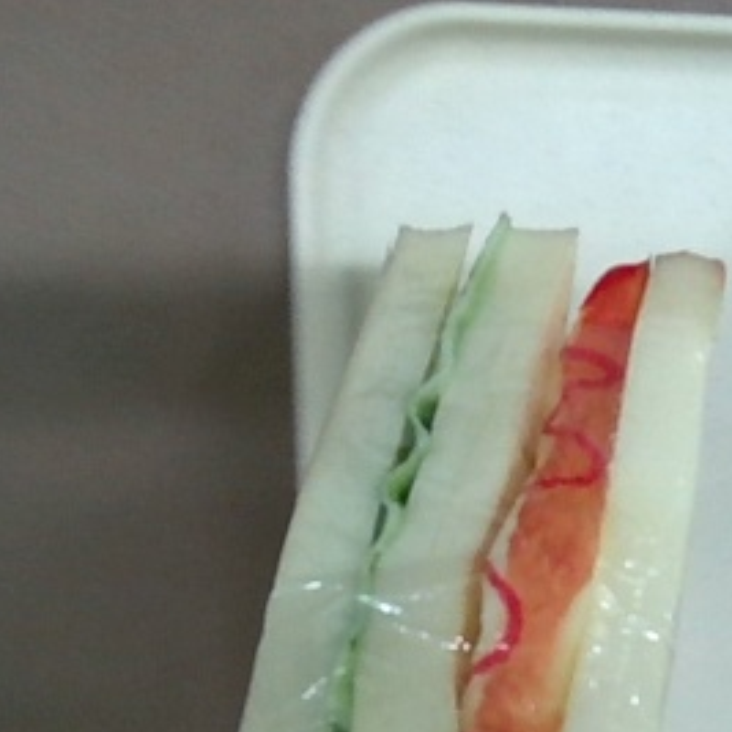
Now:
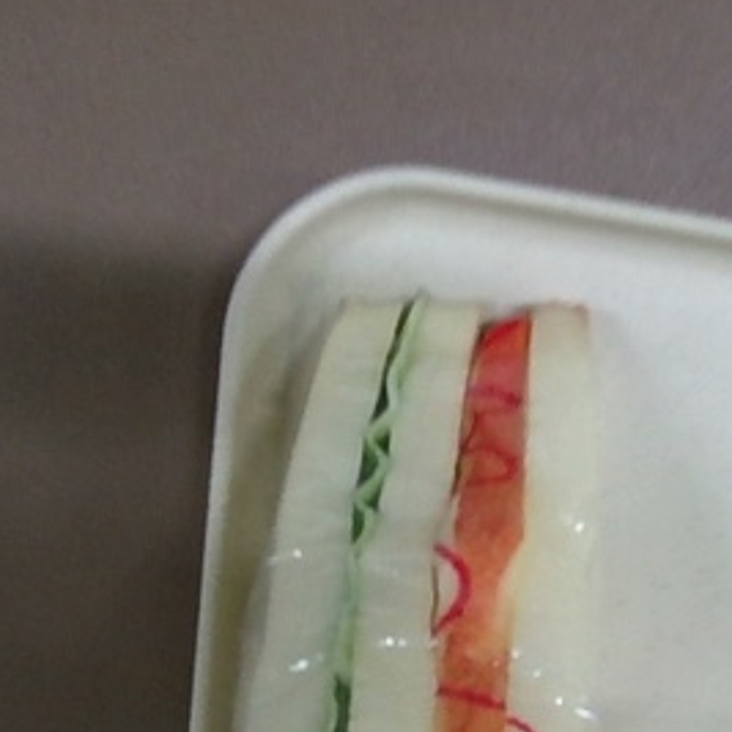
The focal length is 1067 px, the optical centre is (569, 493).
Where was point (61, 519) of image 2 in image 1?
[169, 371]
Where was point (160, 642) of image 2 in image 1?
[267, 476]
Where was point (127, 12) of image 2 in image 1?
out of view
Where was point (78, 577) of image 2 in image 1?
[189, 423]
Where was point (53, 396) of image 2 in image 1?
[148, 259]
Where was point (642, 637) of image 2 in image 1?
[701, 429]
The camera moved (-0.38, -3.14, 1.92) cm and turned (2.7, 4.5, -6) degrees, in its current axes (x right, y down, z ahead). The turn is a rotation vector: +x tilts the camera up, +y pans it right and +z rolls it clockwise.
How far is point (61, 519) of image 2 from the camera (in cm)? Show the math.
Match in image 1: (169, 371)
Lens distortion: small
Corrected for the turn = (169, 371) rotated by (-2.7, -4.5, 6) degrees = (86, 372)
Parallax in y = 372 - 519 = -147 px
Pixels from centre = 372 - 493 = -121 px
Depth = (focal length * move down - pixels from centre * move ahead) / parallax = (1067 * (-3.14) - (-121) * 1.92) / (-147) = (-3350.38 - (-232.32)) / (-147) = -3118.06 / (-147) = 21.2 cm
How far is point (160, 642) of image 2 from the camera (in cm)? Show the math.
Match in image 1: (267, 476)
Lens distortion: small
Corrected for the turn = (267, 476) rotated by (-2.7, -4.5, 6) degrees = (175, 490)
Parallax in y = 490 - 642 = -152 px
Pixels from centre = 490 - 493 = -3 px
Depth = (focal length * move down - pixels from centre * move ahead) / parallax = (1067 * (-3.14) - (-3) * 1.92) / (-152) = (-3350.38 - (-5.76)) / (-152) = -3344.62 / (-152) = 22.0 cm
